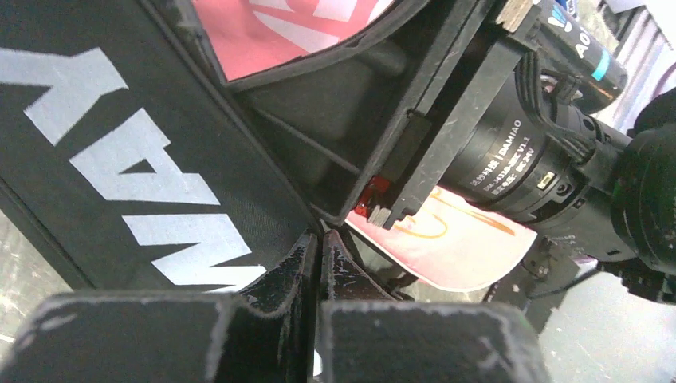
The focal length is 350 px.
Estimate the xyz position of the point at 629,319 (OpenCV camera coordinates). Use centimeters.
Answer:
(45.7, 19.7, 53.2)

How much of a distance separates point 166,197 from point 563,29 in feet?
1.223

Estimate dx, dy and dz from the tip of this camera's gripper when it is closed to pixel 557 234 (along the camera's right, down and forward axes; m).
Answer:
(0.106, 0.001, 0.005)

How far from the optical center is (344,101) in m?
0.128

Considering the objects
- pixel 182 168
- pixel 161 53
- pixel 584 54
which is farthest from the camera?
pixel 584 54

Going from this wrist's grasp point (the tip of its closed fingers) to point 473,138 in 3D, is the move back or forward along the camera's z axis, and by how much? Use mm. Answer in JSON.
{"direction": "back", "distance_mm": 22}

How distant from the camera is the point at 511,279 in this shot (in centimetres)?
42.5

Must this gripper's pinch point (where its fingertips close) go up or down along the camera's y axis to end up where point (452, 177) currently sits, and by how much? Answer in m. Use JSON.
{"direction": "up", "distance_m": 0.024}

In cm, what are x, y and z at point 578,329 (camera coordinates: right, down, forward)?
(34.4, 19.3, 48.6)

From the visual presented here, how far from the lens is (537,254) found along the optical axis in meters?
0.426

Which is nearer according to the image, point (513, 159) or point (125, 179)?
point (513, 159)

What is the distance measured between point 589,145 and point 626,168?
15mm

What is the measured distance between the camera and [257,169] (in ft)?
0.456

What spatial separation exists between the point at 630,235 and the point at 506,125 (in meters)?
0.057

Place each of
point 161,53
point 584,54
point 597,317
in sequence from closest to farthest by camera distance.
point 161,53 → point 584,54 → point 597,317

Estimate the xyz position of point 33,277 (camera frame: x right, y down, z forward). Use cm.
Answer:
(-21.8, 6.0, 24.4)

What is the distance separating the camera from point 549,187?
135 millimetres

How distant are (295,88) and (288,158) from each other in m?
0.028

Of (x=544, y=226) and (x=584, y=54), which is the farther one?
(x=584, y=54)

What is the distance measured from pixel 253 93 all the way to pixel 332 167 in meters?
0.041

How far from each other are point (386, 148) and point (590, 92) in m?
0.361

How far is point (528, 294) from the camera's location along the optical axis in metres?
0.435

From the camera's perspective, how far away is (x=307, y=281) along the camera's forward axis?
88 millimetres

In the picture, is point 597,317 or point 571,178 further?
point 597,317

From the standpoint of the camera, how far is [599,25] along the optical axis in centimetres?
43.6

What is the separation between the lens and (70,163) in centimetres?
16.9

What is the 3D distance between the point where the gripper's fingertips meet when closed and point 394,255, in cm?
19.2
